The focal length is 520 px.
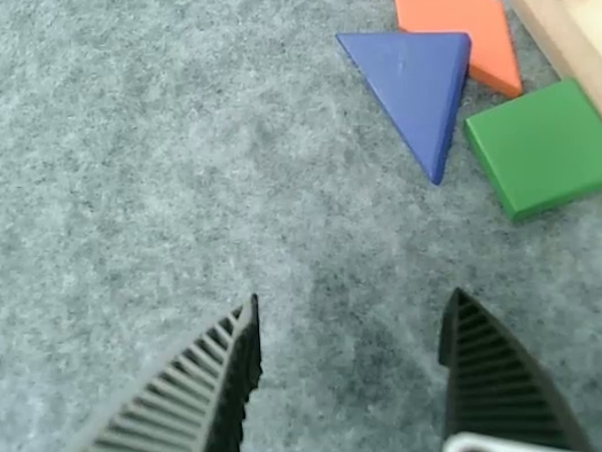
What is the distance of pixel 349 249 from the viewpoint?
16.7cm

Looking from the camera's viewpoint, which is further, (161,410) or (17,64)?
(17,64)

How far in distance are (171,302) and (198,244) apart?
21 millimetres

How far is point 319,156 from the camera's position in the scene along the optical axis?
18.1cm

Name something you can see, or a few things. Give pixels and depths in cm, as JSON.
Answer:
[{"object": "green square", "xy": [545, 145], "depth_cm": 15.4}, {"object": "orange parallelogram", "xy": [452, 15], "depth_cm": 17.7}, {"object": "dark blue triangle", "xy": [413, 84], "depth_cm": 16.9}]

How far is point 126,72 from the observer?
0.21 meters

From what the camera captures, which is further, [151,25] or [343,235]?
[151,25]

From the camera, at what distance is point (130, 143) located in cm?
19.9

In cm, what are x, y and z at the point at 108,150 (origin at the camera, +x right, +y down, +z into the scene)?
(-7.3, -2.9, 20.0)

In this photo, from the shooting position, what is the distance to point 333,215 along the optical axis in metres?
0.17

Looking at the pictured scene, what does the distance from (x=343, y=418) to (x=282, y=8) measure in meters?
0.15

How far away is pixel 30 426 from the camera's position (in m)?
0.17

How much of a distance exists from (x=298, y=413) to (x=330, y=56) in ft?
0.41

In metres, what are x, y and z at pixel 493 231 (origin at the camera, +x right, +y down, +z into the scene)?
(0.060, 0.002, 0.159)

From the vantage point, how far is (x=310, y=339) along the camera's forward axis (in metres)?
0.16

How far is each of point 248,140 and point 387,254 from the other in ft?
0.22

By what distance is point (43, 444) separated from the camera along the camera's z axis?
0.17 meters

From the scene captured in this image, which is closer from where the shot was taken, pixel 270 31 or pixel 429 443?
pixel 429 443
